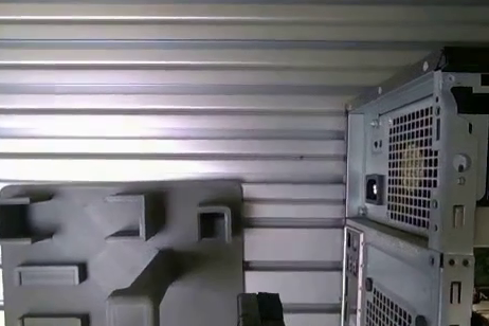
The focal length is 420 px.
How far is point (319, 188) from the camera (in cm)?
37.3
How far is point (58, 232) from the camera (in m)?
0.372
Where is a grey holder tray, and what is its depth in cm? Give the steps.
Location: (112, 267)
Edge pixels: (5, 290), (243, 284)
Apparent size = sqrt((243 - 5)^2 + (290 - 284)^2) = 238 px
True size: about 21.5 cm
Depth = focal length * true size / apparent size = 420 * 21.5 / 238 = 37.9 cm
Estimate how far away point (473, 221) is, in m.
0.219
